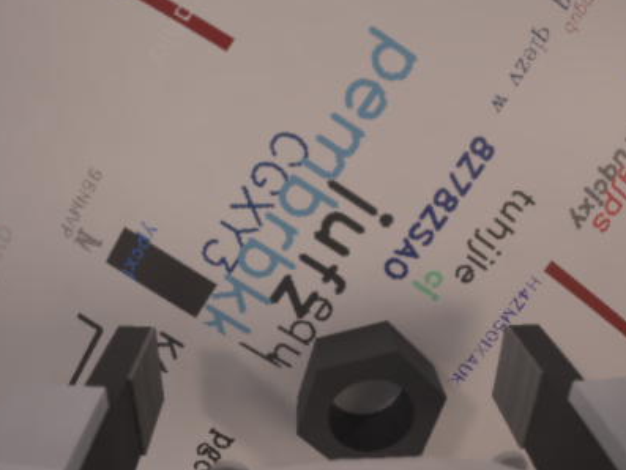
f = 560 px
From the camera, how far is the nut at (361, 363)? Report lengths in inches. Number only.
4.9
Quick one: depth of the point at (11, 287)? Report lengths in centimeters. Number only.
13.6
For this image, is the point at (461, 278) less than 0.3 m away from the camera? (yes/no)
Yes
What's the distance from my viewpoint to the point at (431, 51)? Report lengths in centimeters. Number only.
12.2
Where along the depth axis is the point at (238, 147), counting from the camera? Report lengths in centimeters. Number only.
12.7
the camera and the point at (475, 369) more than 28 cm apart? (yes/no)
No
